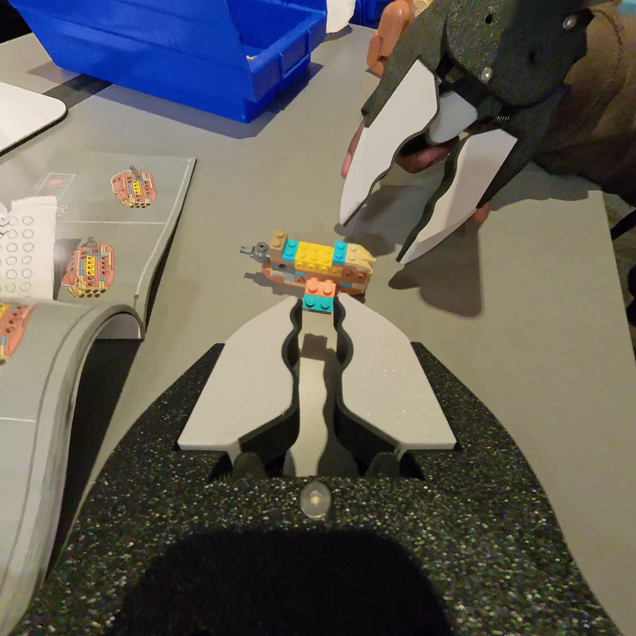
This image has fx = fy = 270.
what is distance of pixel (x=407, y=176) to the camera 27.5 centimeters
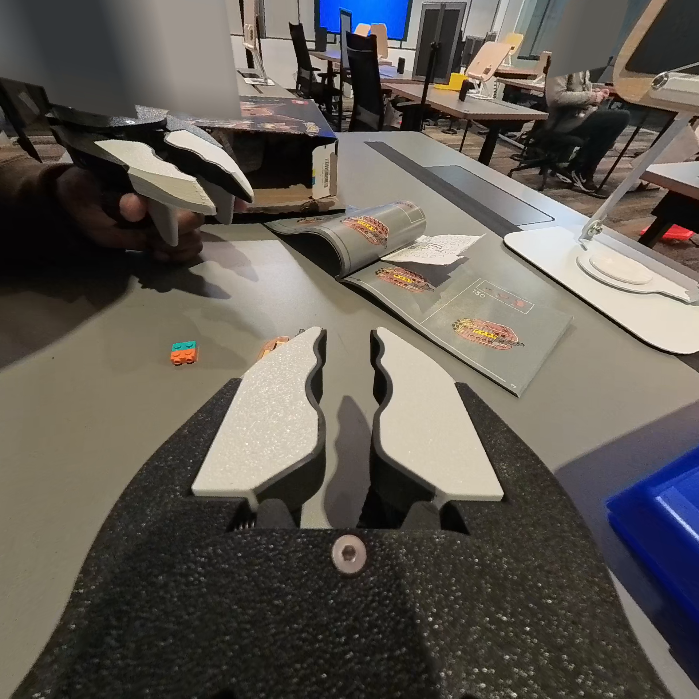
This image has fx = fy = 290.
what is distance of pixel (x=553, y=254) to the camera 36.3 centimeters
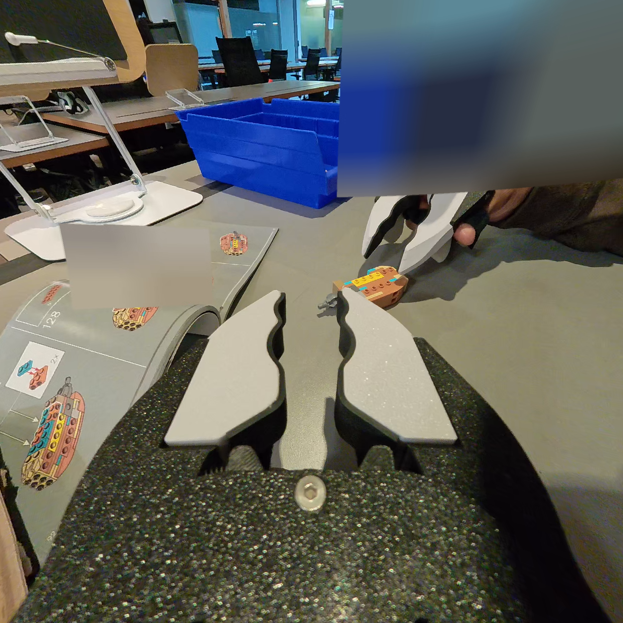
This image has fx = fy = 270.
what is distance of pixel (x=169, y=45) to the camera 142.9 centimeters
